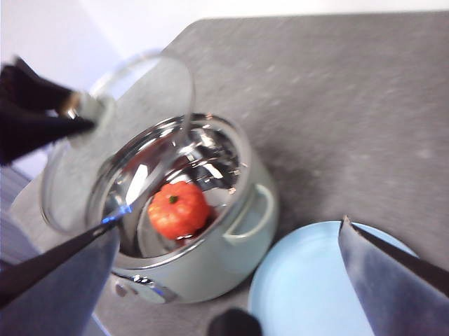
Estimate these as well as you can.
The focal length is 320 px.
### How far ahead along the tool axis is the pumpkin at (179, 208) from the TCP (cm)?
23.9

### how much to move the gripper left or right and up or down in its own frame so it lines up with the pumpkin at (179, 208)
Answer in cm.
left by 6.4, down by 12.2

